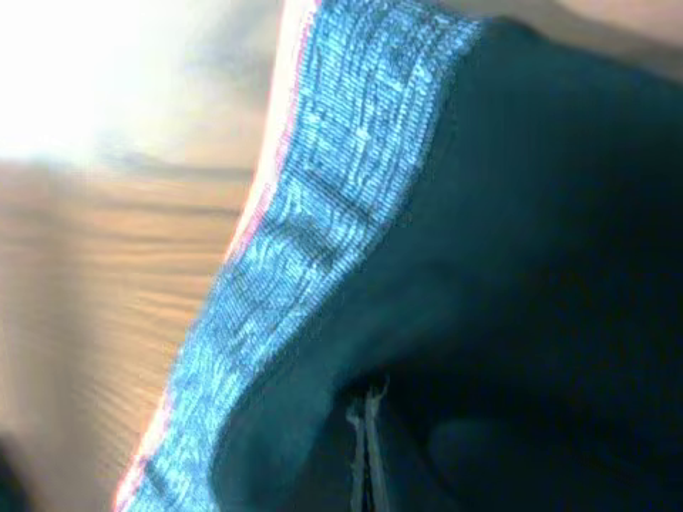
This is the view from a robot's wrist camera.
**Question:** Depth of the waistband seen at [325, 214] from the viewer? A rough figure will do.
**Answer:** 0.12 meters

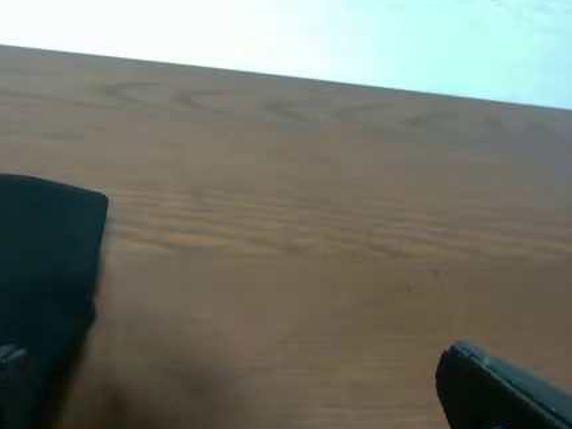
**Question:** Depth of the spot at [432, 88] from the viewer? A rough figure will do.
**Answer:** 0.71 meters

